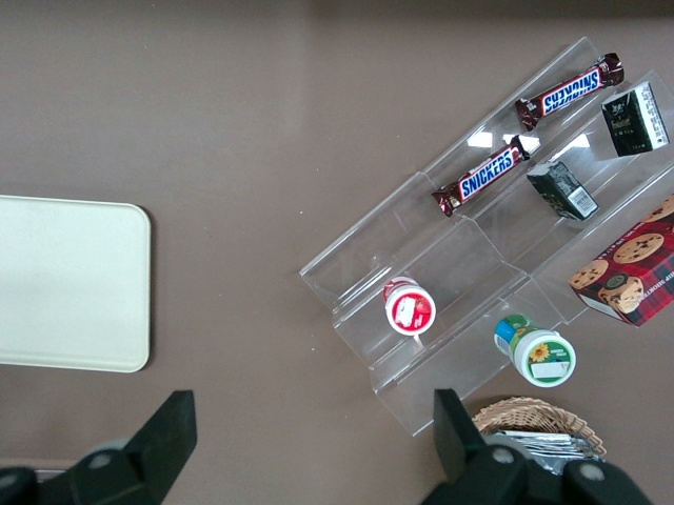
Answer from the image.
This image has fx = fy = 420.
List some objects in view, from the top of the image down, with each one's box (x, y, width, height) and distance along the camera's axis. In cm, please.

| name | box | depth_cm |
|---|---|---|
| clear plastic tiered organizer | [300, 38, 374, 397] | 59.9 |
| chocolate candy bar | [433, 136, 97, 81] | 52.1 |
| chocolate candy bar | [527, 162, 71, 59] | 48.2 |
| red labeled white container | [383, 277, 53, 59] | 40.8 |
| green labeled white container | [494, 315, 82, 72] | 37.5 |
| wicker basket | [473, 398, 134, 58] | 59.3 |

